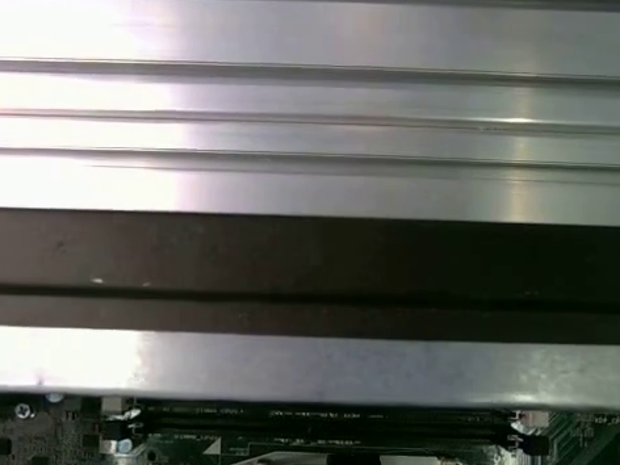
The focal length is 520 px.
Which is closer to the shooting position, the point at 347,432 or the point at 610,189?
the point at 347,432

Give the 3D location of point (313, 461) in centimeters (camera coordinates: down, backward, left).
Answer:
(8.6, -19.0, -0.1)

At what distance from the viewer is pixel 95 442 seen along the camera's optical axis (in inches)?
7.67

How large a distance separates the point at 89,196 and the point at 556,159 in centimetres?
21.0

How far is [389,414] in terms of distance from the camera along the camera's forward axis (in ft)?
0.628

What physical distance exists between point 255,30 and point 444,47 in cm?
8.3

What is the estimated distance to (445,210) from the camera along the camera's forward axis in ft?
0.767

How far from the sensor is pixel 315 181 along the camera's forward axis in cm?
23.6

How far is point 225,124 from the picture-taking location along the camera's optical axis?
237 mm

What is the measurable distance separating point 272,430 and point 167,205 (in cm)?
10.9

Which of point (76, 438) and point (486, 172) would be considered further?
point (486, 172)

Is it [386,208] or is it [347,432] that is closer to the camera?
[347,432]

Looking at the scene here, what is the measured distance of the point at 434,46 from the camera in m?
0.233

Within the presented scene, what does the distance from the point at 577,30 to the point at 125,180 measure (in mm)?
211

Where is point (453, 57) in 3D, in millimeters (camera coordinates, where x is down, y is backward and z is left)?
(-76, -232, -63)

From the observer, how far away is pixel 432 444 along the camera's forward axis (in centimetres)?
18.7

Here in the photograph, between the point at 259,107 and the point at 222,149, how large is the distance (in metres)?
0.025

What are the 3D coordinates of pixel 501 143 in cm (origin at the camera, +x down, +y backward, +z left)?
(-4.0, -23.6, -8.6)

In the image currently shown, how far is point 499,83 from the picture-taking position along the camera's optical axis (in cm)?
23.2

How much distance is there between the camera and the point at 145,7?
0.777 feet

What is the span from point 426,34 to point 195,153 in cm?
11.5
